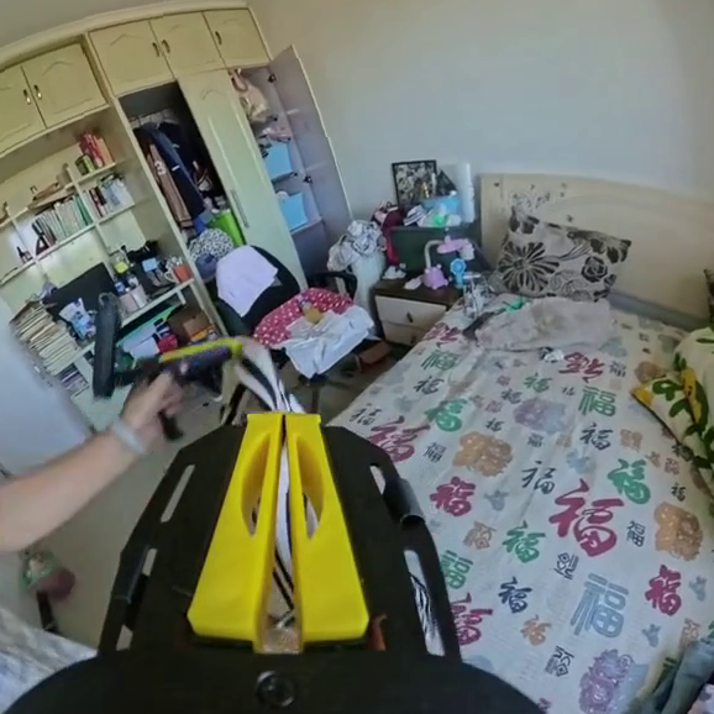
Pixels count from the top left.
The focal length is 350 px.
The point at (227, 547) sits 6.2 cm from the camera.
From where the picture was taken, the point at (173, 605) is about 4.7 cm away.
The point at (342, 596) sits 5.7 cm from the camera.
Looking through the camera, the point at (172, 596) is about 4.9 cm away.
